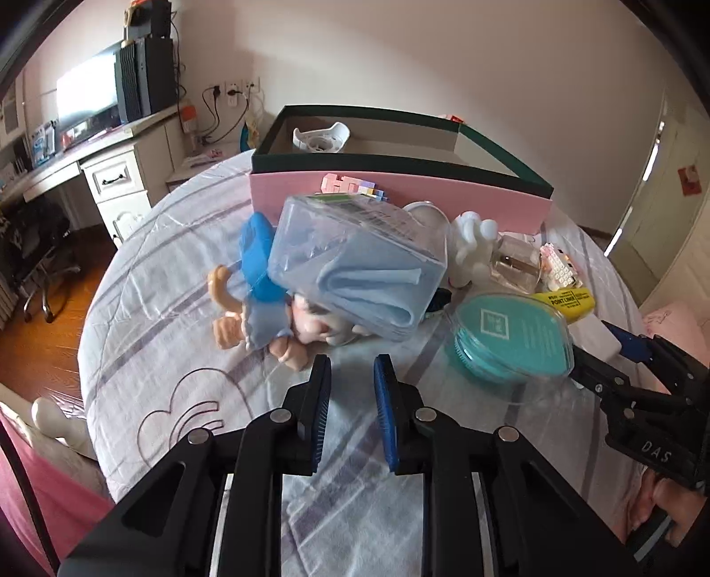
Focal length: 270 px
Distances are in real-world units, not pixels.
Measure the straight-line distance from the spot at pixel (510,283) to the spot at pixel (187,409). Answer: 218 millimeters.
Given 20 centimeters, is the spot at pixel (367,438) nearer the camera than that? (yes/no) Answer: Yes.
